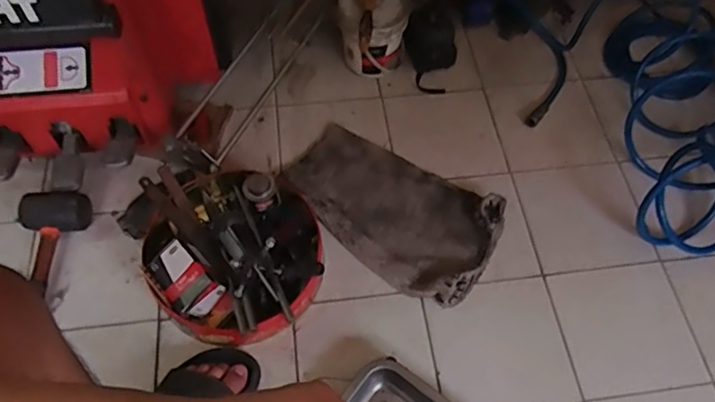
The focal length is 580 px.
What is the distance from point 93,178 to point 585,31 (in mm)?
970

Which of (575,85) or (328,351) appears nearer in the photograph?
(328,351)

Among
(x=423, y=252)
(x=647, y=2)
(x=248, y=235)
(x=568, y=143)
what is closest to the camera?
(x=248, y=235)

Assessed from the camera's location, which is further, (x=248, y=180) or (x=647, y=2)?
(x=647, y=2)

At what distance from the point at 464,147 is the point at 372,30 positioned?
260 mm

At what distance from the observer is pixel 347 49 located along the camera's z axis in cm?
108.5

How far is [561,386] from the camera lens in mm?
809

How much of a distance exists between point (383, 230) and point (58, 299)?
504mm

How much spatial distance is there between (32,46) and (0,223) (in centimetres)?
31.8

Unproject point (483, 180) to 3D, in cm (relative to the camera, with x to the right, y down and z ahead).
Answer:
(21.7, -3.5, 99.2)

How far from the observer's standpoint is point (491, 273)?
2.963 ft

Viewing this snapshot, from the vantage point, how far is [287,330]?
84.6 cm

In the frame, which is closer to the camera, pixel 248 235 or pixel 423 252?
pixel 248 235

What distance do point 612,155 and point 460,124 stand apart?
0.276 metres

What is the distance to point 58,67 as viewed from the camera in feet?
2.563

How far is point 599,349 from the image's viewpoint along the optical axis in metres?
0.843

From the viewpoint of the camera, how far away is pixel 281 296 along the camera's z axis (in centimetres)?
79.3

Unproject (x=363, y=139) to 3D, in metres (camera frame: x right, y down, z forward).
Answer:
(0.011, -0.107, 1.017)

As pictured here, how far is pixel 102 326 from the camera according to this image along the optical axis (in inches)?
33.22

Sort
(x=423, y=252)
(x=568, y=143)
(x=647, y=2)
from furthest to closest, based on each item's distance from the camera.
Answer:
(x=647, y=2)
(x=568, y=143)
(x=423, y=252)

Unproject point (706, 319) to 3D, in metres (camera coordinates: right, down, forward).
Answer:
(0.532, 0.181, 0.861)

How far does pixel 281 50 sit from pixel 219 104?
5.96 inches

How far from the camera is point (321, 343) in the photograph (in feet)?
2.773
